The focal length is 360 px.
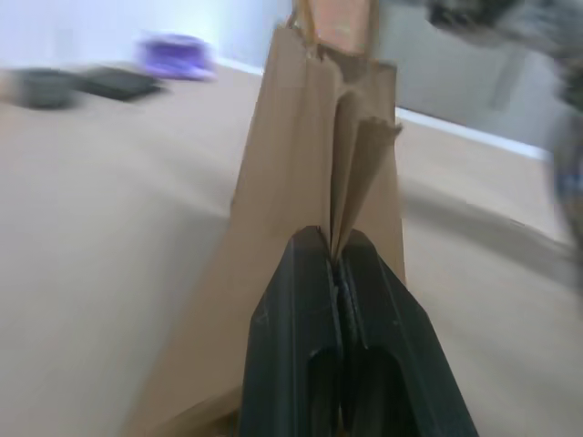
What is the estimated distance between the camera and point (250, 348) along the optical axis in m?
0.06

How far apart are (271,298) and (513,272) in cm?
29.1

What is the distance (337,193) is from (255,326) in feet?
0.11

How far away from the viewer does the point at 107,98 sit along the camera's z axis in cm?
50.9

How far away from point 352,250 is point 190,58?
711 mm

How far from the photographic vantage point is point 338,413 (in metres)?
0.06

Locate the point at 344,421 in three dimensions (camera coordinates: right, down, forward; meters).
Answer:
(0.010, 0.038, 0.064)

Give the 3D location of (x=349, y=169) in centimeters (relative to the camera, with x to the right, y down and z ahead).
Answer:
(1.3, -1.0, 8.0)

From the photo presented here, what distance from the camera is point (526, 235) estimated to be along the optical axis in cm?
34.9

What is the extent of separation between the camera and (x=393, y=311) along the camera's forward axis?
2.53 inches

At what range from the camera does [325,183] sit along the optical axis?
83mm

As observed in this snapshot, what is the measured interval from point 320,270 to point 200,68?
27.85 inches

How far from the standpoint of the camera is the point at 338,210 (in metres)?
0.08

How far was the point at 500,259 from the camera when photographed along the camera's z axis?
305 millimetres

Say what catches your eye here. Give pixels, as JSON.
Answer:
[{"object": "creased paper", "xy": [314, 137]}]
